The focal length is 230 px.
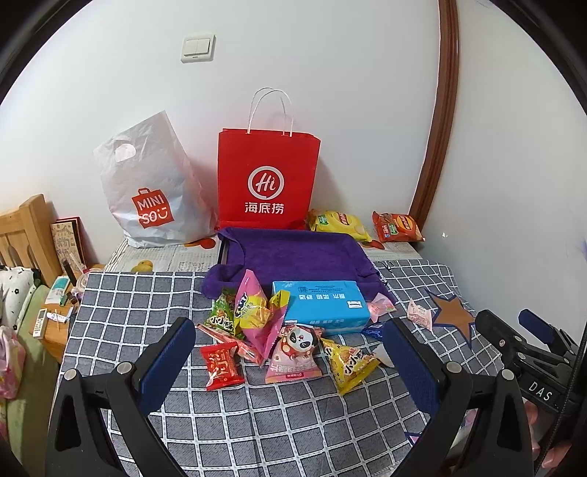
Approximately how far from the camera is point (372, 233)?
2.376ft

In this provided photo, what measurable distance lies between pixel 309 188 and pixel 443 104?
60.8 centimetres

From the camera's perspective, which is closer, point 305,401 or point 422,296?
point 305,401

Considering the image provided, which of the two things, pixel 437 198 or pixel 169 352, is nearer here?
pixel 169 352

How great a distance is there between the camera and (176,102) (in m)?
0.446

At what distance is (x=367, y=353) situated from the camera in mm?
346

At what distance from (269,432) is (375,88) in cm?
83.9

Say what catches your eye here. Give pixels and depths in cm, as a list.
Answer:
- purple cloth-lined tray (293, 257): 53.6 cm
- tall pink bag (258, 311): 29.3 cm
- red paper bag (268, 183): 50.8 cm
- pink panda packet (293, 355): 28.8 cm
- red packet (221, 366): 27.1 cm
- blue box (323, 304): 34.9 cm

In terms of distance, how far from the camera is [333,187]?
0.684 meters

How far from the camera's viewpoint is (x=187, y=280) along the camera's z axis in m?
0.416

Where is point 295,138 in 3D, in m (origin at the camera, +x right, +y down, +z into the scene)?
(0.014, -0.256, 0.449)

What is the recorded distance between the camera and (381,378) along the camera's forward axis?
29.3 cm

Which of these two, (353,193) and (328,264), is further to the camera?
(353,193)

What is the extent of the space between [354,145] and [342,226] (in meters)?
0.258

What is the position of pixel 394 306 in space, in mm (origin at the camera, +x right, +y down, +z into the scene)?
(226, 111, 436)

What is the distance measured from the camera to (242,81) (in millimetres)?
455

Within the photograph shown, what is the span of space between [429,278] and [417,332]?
0.225m

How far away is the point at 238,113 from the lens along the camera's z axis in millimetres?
507
